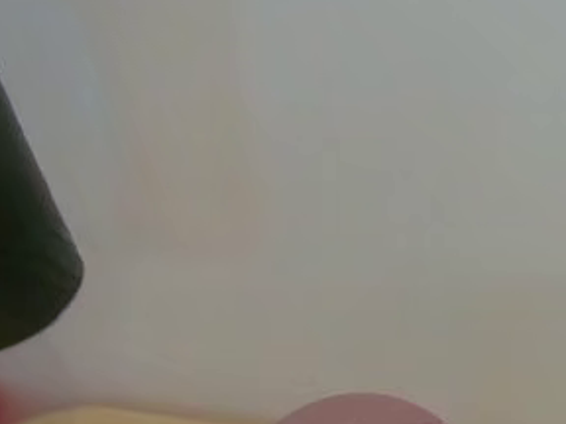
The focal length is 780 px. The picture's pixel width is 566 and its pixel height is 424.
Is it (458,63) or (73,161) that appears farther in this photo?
(73,161)

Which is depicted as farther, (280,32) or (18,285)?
(280,32)

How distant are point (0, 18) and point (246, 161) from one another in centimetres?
10.2

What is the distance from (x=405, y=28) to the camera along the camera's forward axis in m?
0.275

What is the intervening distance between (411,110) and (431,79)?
13mm

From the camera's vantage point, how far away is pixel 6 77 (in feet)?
1.003

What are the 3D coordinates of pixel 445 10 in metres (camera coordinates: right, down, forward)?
(0.056, -0.068, 0.271)

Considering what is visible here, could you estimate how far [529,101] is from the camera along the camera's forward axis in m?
0.279

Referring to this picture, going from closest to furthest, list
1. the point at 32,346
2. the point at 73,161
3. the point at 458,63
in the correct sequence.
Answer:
the point at 458,63, the point at 73,161, the point at 32,346

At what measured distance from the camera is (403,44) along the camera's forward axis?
27.7 centimetres

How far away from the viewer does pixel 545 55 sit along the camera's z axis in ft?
0.894

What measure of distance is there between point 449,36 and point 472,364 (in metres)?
0.140

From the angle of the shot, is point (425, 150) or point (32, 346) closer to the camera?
point (425, 150)

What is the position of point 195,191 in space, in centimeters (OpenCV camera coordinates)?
(-3.4, -0.8, 31.4)

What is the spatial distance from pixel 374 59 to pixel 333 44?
0.016 metres

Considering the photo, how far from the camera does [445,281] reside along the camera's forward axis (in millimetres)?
315

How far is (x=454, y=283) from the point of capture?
1.032 ft

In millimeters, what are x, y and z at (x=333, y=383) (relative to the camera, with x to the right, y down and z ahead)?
(23, 78, 344)

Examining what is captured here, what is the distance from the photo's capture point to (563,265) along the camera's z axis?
0.305 m

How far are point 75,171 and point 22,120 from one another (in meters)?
0.027

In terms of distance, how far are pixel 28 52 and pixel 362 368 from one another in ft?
0.609

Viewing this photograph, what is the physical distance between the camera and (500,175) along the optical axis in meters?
0.293

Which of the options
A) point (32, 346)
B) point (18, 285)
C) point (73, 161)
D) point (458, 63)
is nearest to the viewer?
point (18, 285)
